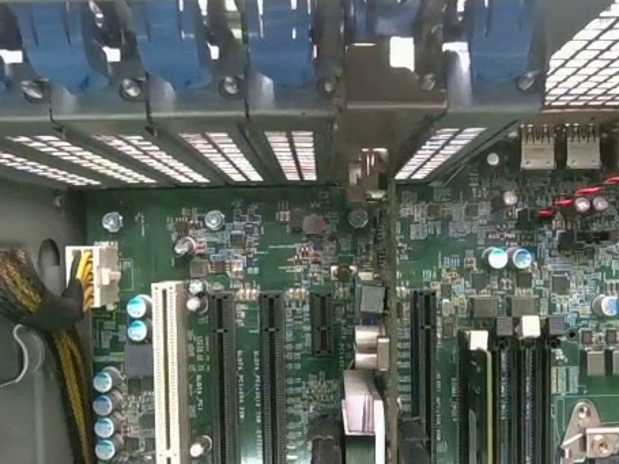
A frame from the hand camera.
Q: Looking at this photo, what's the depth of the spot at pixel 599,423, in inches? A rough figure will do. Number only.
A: 8
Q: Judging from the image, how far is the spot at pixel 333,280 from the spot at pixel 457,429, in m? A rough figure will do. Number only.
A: 0.08
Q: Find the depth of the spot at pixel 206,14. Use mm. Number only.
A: 106
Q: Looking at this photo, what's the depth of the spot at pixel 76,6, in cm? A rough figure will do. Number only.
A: 10
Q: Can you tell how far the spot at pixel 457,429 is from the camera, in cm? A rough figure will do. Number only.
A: 21
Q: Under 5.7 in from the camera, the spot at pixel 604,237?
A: No.
